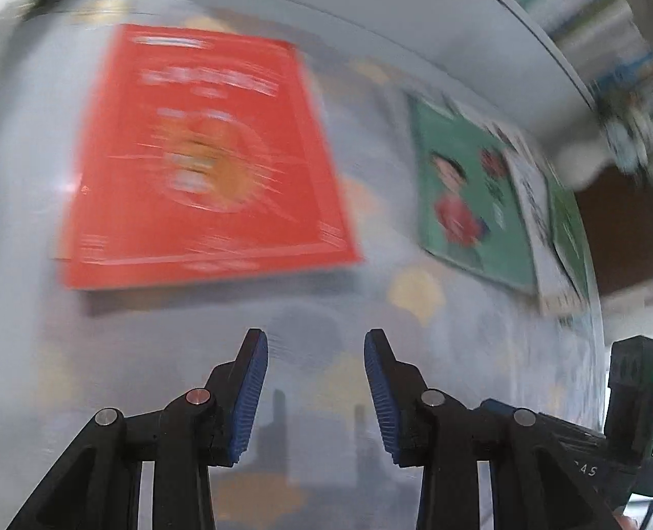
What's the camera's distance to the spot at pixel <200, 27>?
Looks like 217 mm.
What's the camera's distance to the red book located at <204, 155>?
Looks like 163 mm.
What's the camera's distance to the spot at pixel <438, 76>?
Looks like 395 mm.
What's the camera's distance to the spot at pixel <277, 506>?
Looks like 138 mm.
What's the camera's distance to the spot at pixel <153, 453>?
Looks like 61 mm.
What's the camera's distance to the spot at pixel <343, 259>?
Looks like 181 mm.
